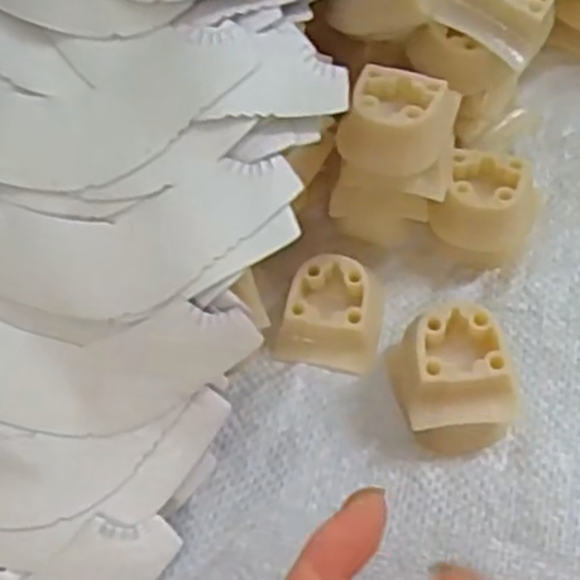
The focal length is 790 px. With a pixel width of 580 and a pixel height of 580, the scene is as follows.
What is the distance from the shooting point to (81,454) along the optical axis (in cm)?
26.1

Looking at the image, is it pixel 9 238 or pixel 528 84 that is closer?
pixel 9 238

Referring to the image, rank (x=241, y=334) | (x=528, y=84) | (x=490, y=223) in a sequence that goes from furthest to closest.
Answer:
1. (x=528, y=84)
2. (x=490, y=223)
3. (x=241, y=334)

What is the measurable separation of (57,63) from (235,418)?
13.6cm

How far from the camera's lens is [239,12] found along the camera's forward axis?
0.848ft

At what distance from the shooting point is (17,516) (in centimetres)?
26.2

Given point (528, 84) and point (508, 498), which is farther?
point (528, 84)

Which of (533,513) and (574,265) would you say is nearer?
(533,513)

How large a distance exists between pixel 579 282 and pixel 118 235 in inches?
6.90

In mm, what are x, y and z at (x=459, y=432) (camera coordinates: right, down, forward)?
(60, 50, 274)

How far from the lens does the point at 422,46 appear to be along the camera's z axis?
1.009 feet

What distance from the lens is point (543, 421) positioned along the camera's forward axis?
0.28 m

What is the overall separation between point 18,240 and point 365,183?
128 millimetres

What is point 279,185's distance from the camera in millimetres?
246

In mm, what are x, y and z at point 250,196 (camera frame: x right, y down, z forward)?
(-12, -29, 246)

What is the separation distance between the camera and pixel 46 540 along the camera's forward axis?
0.852 ft

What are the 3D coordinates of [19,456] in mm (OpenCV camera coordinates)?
(-89, 55, 262)

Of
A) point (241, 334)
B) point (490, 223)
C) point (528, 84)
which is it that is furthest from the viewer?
point (528, 84)

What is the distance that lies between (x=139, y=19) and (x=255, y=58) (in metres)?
0.04

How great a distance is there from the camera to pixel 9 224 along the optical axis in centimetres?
26.2

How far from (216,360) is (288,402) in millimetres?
52

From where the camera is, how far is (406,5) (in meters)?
0.29

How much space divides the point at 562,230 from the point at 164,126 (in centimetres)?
16.5
